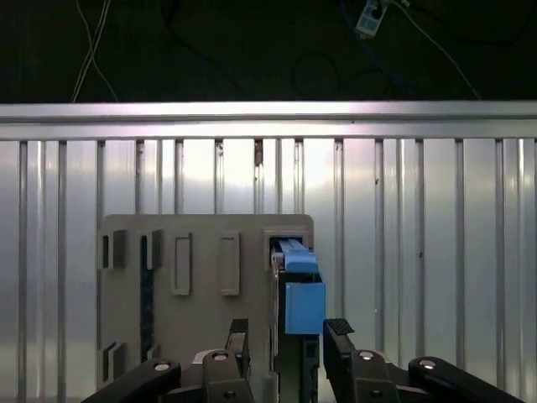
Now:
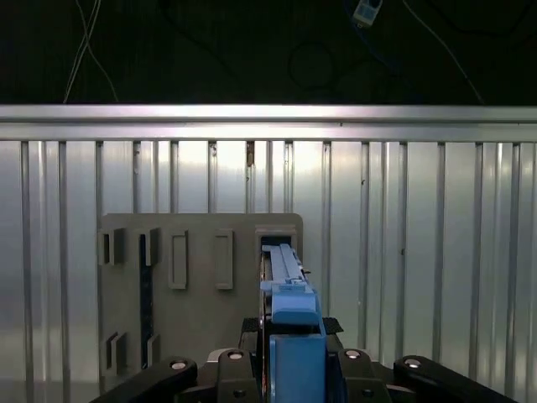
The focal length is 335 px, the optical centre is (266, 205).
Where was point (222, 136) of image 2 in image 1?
[229, 134]
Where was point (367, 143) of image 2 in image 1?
[380, 141]
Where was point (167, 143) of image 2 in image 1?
[171, 142]
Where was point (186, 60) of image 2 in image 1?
[190, 72]
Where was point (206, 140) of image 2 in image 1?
[213, 139]
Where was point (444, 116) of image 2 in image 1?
[461, 111]
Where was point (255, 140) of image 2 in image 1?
[263, 138]
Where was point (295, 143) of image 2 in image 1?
[306, 140]
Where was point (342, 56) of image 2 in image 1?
[346, 67]
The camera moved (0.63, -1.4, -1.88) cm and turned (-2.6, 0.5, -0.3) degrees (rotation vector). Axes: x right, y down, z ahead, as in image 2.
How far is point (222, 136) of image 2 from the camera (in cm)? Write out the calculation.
In image 1: (229, 134)
Lens distortion: small
With the camera's turn undone = (229, 134) rotated by (2.6, -0.5, 0.3) degrees = (226, 118)
Parallax in y = 118 - 136 = -18 px
Pixels from centre = 118 - 205 = -87 px
Depth = (focal length * move down - pixels from centre * move ahead) / parallax = (335 * (-1.4) - (-87) * (-1.88)) / (-18) = (-469 - 163.56) / (-18) = -632.56 / (-18) = 35.1 cm
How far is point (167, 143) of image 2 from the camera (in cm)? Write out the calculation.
In image 1: (171, 142)
Lens distortion: small
With the camera's turn undone = (171, 142) rotated by (2.6, -0.5, 0.3) degrees = (167, 125)
Parallax in y = 125 - 143 = -18 px
Pixels from centre = 125 - 205 = -80 px
Depth = (focal length * move down - pixels from centre * move ahead) / parallax = (335 * (-1.4) - (-80) * (-1.88)) / (-18) = (-469 - 150.4) / (-18) = -619.4 / (-18) = 34.4 cm
